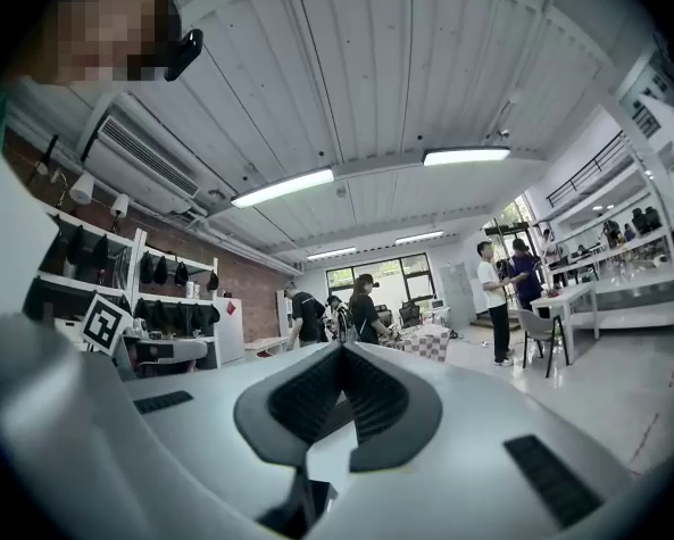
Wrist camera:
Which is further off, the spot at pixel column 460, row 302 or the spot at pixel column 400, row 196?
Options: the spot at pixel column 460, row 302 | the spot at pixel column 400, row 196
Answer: the spot at pixel column 460, row 302
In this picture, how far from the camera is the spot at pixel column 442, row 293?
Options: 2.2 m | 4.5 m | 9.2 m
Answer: 4.5 m
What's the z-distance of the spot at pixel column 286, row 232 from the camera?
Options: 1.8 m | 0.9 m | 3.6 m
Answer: 3.6 m
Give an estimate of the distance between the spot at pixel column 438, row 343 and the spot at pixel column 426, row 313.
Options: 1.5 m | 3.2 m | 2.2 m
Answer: 3.2 m
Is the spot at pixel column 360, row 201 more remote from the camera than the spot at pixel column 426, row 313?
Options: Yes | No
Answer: No
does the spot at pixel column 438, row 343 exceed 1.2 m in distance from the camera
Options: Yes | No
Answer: Yes
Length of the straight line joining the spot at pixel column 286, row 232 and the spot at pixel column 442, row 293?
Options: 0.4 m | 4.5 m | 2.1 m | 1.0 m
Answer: 4.5 m
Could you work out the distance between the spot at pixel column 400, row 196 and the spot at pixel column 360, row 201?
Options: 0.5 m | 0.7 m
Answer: 0.7 m
